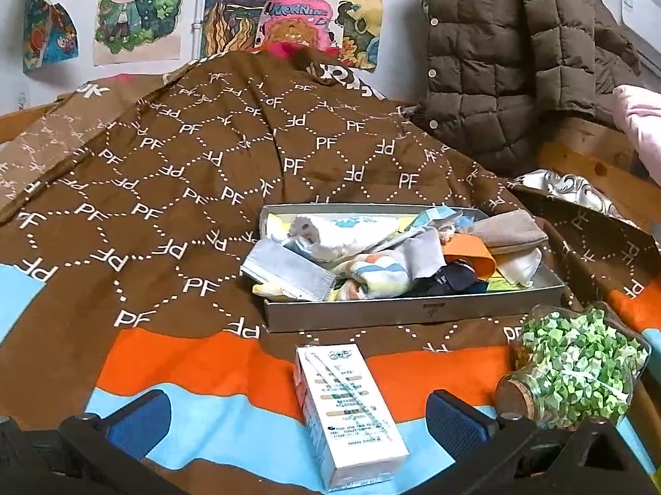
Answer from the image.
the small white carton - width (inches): 2.4
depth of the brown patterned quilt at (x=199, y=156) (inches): 21.7
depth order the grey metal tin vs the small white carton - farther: grey metal tin
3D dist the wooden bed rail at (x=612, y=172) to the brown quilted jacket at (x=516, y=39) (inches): 14.8
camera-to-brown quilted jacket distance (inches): 25.5
